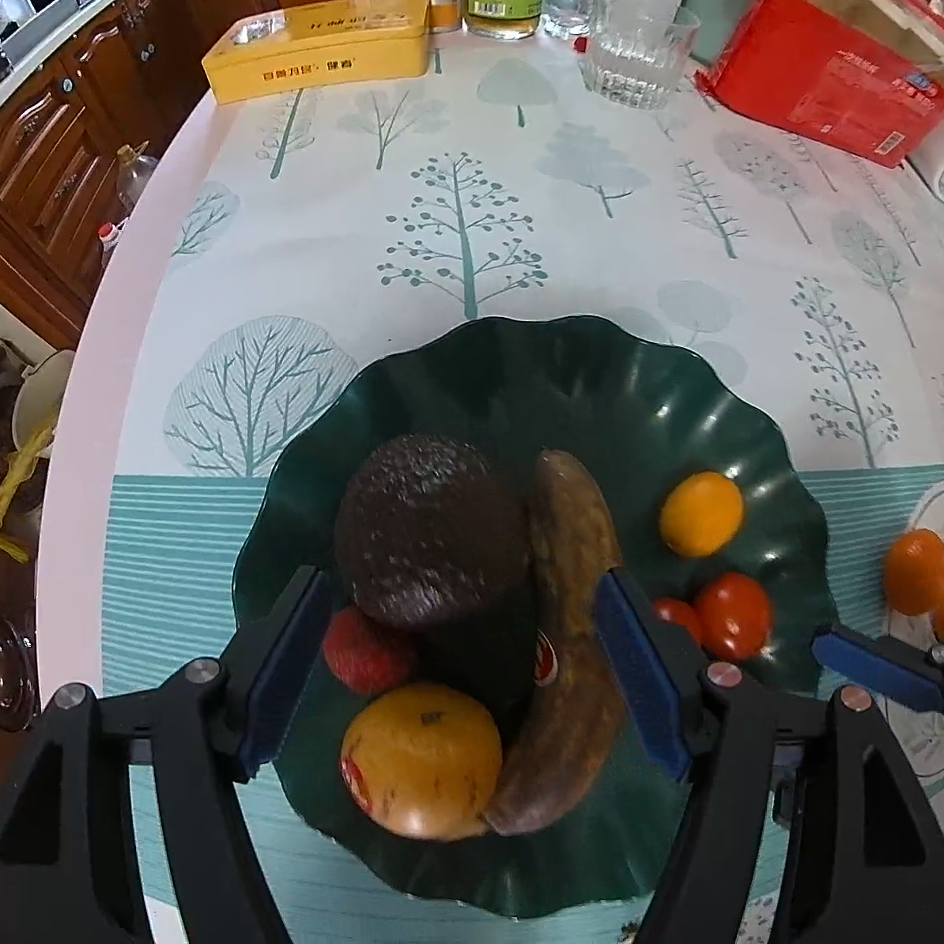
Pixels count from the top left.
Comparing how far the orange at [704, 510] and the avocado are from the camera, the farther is the orange.
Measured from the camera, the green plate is 19.5 centimeters away.
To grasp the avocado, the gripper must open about 5.5 centimeters.
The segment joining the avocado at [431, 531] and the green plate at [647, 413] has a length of 11.4 centimeters.
